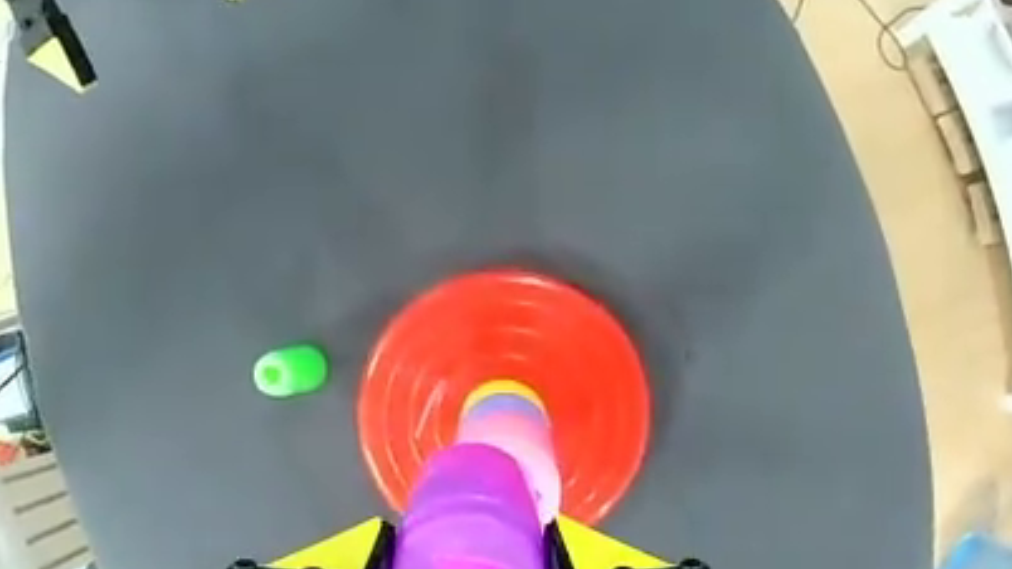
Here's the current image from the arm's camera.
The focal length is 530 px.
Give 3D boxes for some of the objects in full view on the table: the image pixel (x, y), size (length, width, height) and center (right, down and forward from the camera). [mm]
- green plastic cup: [290, 371], [26, 26, 52], [-121, 47, 287] mm

